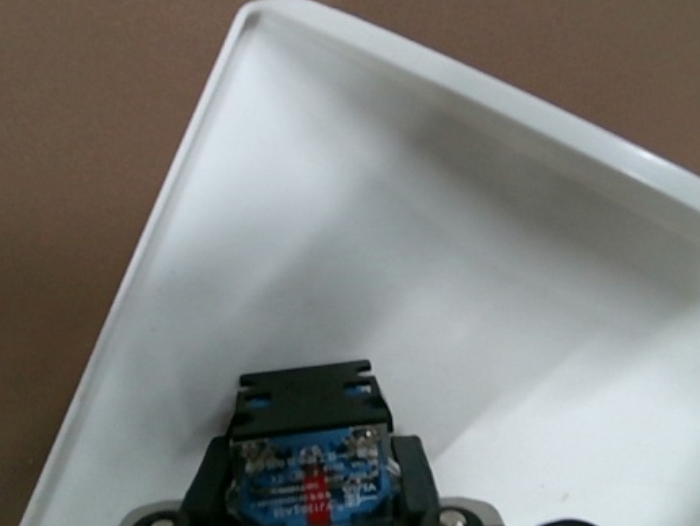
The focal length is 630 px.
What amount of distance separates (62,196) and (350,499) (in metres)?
0.138

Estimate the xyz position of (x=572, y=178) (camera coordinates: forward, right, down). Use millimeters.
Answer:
(141, 50, -19)

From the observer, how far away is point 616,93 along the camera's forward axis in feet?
0.749

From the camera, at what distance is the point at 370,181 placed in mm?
145

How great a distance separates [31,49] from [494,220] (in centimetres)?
14.8

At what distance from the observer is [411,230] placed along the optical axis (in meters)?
0.150

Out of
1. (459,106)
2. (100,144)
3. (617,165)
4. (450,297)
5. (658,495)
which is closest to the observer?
(617,165)

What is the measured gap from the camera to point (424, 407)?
6.49 inches

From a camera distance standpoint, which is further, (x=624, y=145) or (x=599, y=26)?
(x=599, y=26)

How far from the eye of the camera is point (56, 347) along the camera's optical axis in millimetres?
220

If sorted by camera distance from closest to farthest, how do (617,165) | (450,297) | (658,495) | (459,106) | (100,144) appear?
(617,165) < (459,106) < (450,297) < (658,495) < (100,144)

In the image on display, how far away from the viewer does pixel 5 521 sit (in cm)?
23.8

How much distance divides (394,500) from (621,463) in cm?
7.7

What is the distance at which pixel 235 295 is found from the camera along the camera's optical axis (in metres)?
0.151

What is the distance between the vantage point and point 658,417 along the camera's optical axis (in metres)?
0.173

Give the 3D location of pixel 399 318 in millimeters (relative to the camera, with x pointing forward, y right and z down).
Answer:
(157, 12, 14)

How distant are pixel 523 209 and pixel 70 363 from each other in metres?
0.166

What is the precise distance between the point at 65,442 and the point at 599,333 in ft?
0.446

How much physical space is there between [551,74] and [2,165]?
0.187 metres

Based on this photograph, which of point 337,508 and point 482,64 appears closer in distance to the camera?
point 337,508

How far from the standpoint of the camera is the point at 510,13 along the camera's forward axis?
0.696 ft

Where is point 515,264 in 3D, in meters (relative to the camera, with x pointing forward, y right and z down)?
(0.153, 0.040, 0.000)

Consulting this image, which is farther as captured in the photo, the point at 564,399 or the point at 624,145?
the point at 564,399
